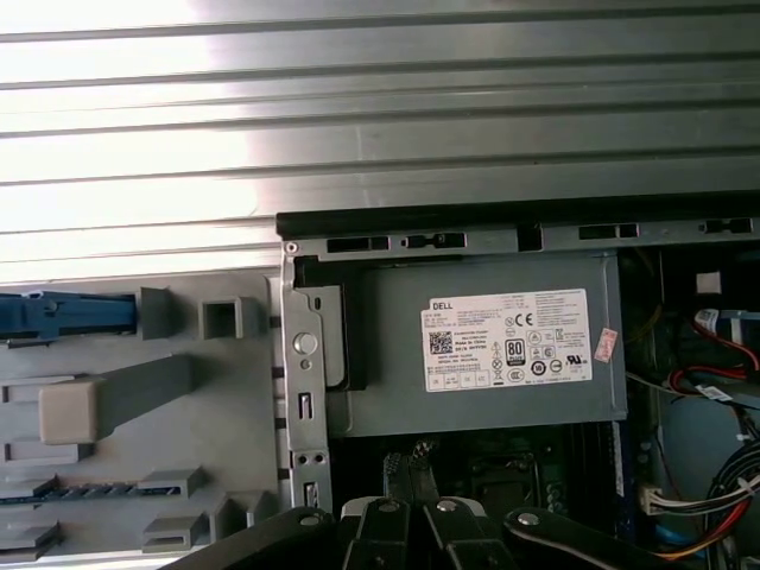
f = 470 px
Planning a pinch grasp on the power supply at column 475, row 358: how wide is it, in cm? 7.7
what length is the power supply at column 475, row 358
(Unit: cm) 13.7
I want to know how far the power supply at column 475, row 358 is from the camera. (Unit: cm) 21.4
